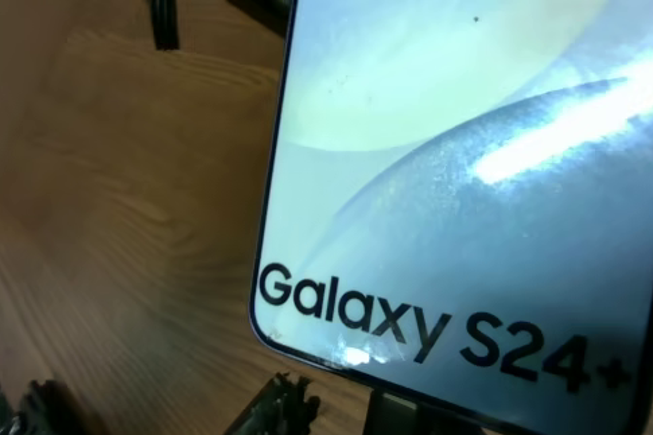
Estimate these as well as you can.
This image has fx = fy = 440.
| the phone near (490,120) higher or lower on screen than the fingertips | Higher. |
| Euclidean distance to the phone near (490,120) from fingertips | 63 millimetres. |
